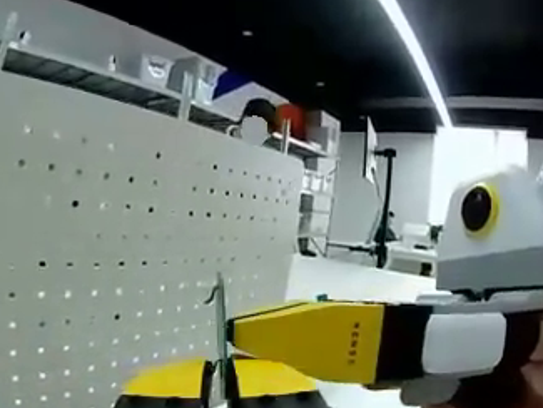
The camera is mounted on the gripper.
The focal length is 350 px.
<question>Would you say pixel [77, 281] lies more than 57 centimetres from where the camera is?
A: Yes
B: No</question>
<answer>B</answer>
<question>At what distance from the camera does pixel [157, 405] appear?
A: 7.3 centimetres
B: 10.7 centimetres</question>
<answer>A</answer>
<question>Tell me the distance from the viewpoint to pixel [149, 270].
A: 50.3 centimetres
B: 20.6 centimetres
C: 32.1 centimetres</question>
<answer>C</answer>
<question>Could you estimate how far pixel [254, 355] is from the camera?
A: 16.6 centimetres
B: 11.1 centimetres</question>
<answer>B</answer>
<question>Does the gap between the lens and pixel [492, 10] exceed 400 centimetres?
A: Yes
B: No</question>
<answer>B</answer>
